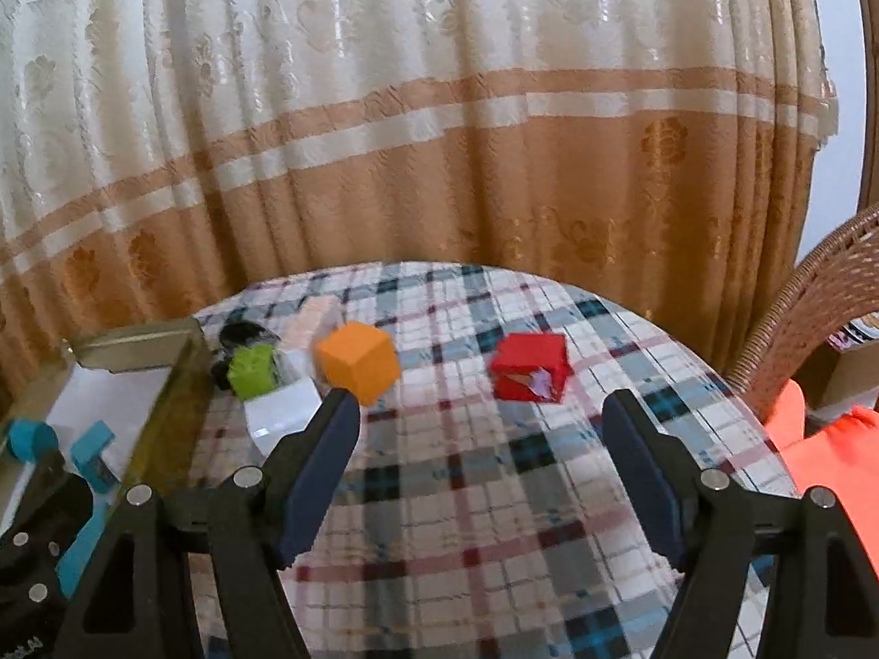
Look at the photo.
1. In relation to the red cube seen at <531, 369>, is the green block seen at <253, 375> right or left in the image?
Left
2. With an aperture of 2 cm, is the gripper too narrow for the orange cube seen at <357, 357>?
Yep
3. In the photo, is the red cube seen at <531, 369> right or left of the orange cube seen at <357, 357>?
Right
